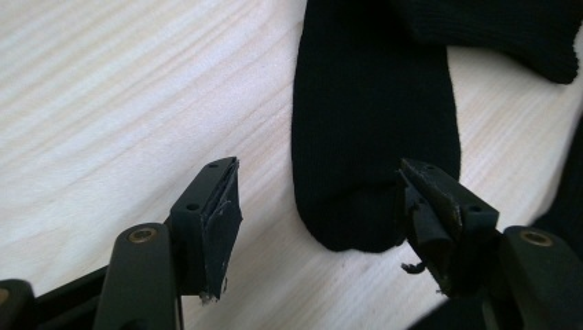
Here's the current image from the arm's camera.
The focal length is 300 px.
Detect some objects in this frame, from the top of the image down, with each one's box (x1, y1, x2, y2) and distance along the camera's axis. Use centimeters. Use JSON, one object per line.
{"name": "black sock", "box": [292, 0, 461, 252], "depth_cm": 14.5}
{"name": "black sock", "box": [390, 0, 583, 84], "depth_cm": 16.7}

